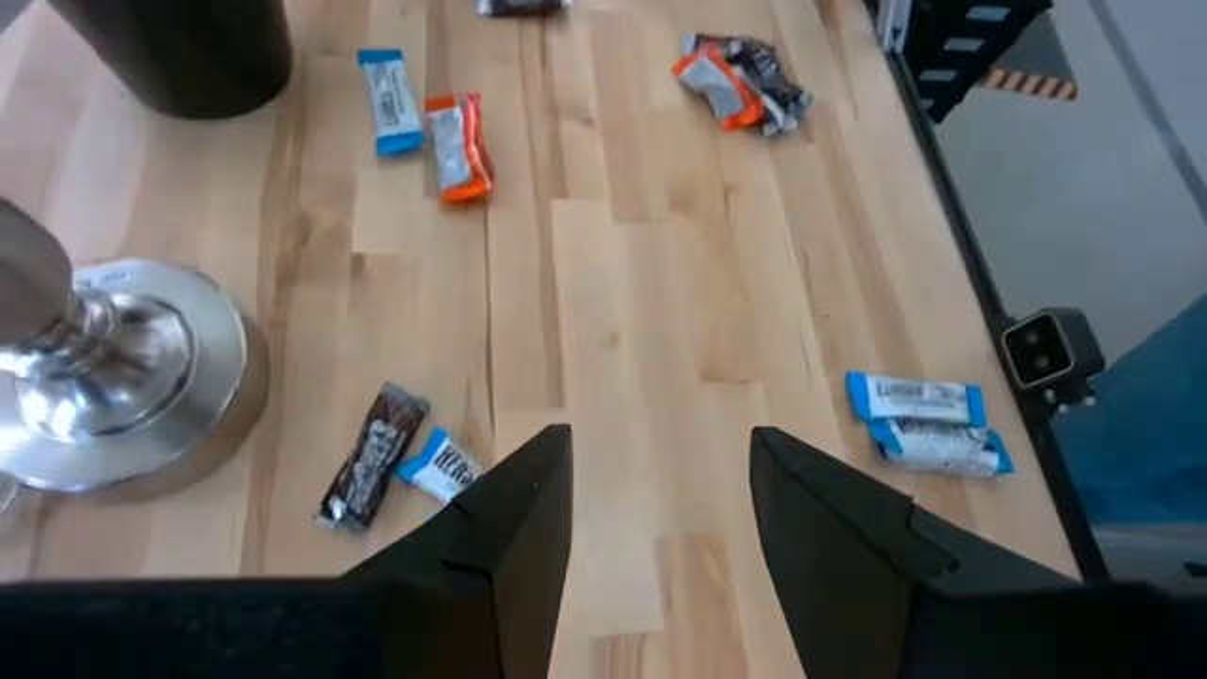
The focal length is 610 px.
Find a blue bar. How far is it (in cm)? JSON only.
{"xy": [446, 468], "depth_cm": 33.3}
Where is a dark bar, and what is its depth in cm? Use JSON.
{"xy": [372, 453], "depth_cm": 33.1}
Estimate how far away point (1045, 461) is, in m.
0.412
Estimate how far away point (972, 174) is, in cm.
172.3
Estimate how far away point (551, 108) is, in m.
0.466
